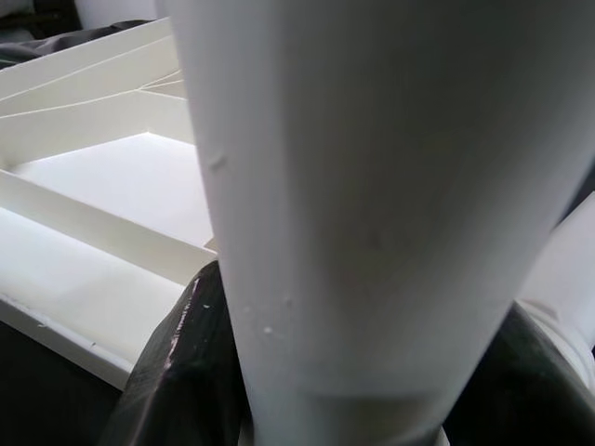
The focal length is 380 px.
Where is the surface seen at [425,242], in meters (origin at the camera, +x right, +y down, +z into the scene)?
(0.018, 0.004, 0.053)

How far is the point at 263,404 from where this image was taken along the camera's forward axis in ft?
0.197

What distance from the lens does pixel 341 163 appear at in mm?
49

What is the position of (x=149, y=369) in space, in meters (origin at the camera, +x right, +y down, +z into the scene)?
(-0.023, 0.023, 0.057)

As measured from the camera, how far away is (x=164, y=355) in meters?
0.057

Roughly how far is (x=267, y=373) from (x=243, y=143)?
0.115 ft

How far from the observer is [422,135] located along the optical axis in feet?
0.152

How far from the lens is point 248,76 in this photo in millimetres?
48

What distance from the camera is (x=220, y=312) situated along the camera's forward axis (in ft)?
0.202

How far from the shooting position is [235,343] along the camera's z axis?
6.1cm

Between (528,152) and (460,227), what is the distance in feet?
0.043

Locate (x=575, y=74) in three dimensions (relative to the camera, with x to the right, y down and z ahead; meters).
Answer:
(0.033, -0.017, 0.045)

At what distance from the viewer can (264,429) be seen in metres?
0.061

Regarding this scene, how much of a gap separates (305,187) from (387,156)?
0.45 inches

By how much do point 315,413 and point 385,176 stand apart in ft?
0.122

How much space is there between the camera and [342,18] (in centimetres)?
4.0

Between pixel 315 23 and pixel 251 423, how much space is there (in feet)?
0.201
